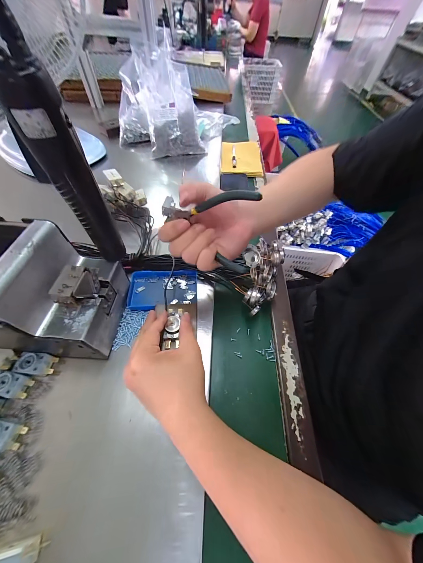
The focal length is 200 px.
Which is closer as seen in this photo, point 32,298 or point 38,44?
point 32,298

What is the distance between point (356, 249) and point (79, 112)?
1.501 m

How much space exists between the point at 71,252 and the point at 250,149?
71.0cm

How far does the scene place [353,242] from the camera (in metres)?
1.136

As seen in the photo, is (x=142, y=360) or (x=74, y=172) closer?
(x=74, y=172)

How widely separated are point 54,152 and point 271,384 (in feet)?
1.200

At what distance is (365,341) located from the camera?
256 mm

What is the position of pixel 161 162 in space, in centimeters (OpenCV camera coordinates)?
(-15.8, -37.9, 64.4)

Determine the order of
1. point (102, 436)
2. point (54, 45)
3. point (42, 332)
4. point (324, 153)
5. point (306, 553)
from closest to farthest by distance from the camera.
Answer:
point (306, 553)
point (42, 332)
point (102, 436)
point (324, 153)
point (54, 45)

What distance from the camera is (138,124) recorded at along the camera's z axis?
670 mm

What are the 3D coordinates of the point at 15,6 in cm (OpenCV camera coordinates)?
(-63.6, -89.1, 65.3)

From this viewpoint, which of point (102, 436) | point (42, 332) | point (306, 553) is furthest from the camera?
point (102, 436)

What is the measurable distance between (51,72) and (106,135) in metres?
0.477

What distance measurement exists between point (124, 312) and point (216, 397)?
0.630ft

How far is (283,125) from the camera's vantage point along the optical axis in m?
2.053

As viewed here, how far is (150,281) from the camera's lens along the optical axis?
36.5cm

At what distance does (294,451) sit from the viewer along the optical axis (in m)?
0.253

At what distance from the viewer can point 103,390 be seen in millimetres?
298

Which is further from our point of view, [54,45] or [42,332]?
[54,45]

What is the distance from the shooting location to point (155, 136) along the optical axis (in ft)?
1.990

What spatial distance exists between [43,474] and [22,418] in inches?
2.70

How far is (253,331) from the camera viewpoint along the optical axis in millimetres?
342

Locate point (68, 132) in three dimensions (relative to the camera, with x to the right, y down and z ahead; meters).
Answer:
(-0.115, -0.120, 0.162)
